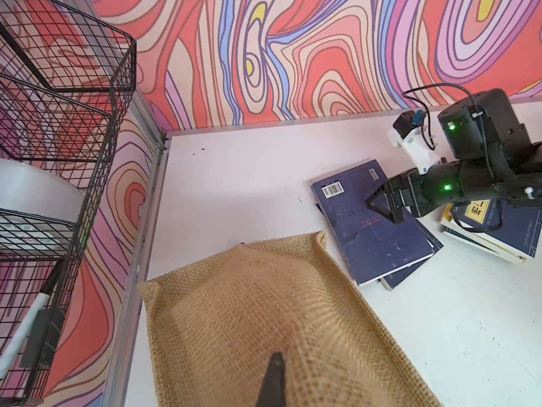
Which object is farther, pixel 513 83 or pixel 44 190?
pixel 513 83

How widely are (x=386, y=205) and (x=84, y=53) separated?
0.590m

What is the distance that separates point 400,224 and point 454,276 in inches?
5.14

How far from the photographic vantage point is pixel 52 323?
0.258 m

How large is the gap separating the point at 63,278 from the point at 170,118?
542 millimetres

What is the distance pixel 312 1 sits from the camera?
541 millimetres

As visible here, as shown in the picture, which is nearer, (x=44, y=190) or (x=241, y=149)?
(x=44, y=190)

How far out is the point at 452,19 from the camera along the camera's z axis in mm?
569

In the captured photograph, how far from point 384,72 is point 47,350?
0.731 meters

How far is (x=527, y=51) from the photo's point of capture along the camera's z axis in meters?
0.615

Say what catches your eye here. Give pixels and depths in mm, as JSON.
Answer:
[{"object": "marker", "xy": [18, 342], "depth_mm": 254}]

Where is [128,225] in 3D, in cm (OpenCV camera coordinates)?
(-30.5, 4.5, 62.9)

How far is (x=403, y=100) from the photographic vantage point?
28.21 inches

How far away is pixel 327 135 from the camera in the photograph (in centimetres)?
68.8

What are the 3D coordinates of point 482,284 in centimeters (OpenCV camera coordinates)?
(37.0, 13.2, 48.0)

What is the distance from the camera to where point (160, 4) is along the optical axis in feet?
1.761

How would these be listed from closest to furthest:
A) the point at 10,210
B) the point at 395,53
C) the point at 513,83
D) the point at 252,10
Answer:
the point at 10,210
the point at 252,10
the point at 395,53
the point at 513,83

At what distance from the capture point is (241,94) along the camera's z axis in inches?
27.21
